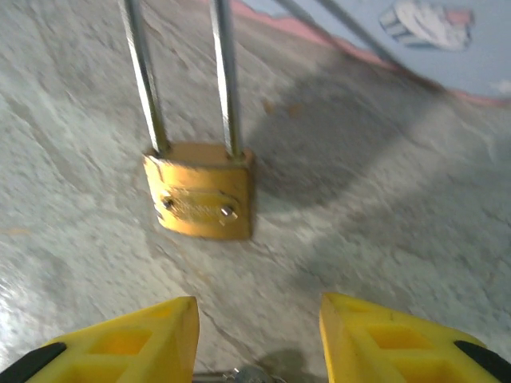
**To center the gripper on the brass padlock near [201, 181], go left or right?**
left

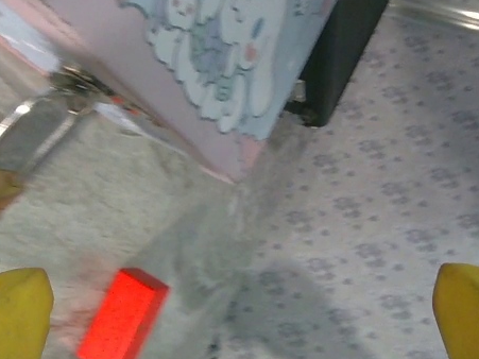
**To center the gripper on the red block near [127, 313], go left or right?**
left

